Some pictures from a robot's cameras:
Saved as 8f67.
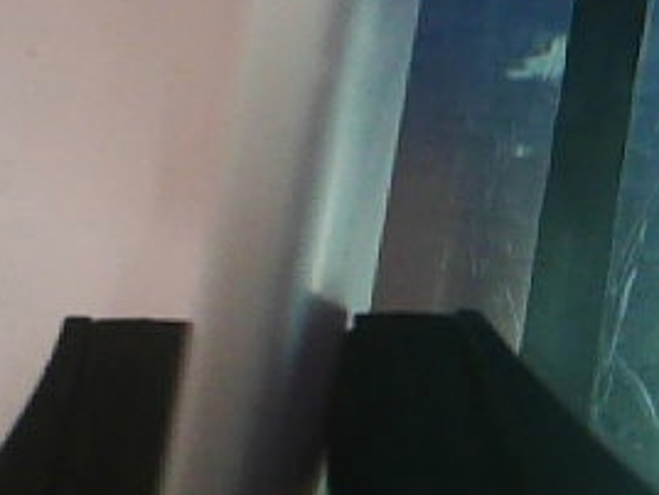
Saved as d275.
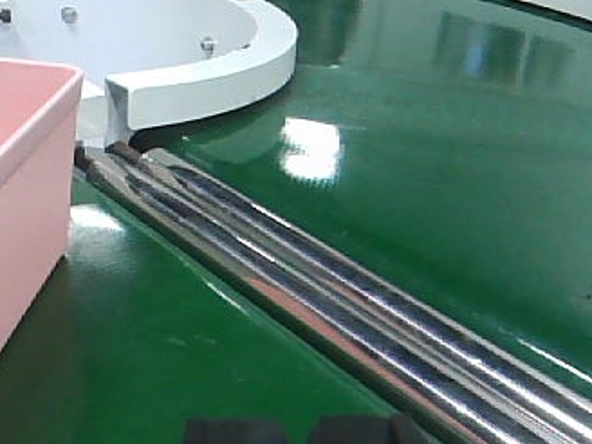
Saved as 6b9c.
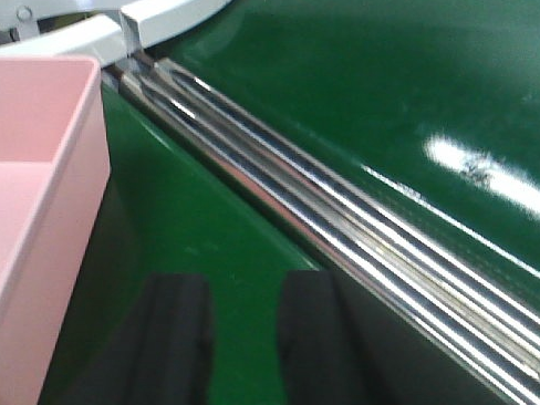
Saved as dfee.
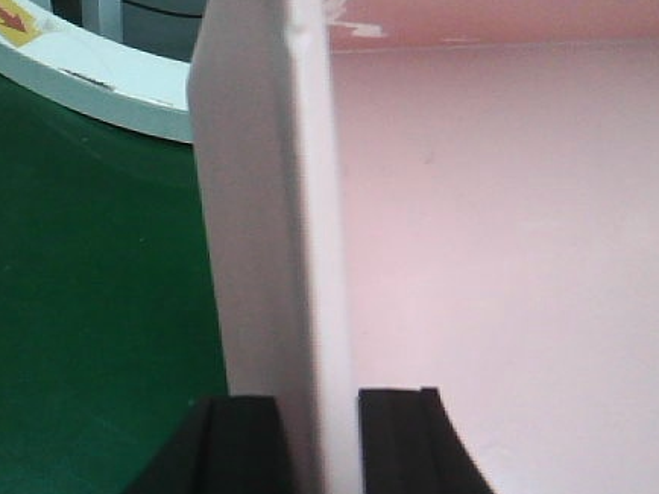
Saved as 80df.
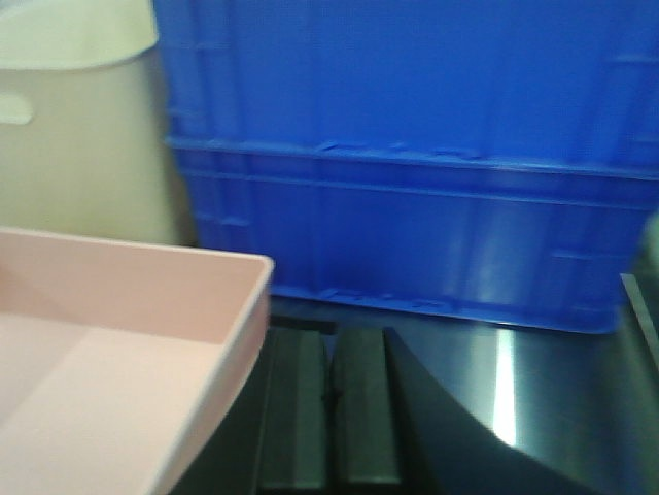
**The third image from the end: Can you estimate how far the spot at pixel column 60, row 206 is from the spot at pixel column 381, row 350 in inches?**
10.5

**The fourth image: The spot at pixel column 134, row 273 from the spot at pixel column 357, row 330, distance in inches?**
10.6

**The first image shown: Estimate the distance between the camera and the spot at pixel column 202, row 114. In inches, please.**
8.9

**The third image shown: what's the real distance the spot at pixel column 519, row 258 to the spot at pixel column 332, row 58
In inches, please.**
11.0

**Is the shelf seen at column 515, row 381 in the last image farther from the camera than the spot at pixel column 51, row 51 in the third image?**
no

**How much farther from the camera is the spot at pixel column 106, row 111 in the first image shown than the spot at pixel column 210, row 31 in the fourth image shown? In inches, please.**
2.5

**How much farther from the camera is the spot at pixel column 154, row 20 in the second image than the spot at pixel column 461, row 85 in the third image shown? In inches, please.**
20.4

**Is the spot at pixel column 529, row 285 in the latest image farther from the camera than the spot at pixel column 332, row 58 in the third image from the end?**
no

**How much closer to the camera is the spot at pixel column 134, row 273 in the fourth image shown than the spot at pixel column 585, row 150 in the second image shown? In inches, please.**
11.7

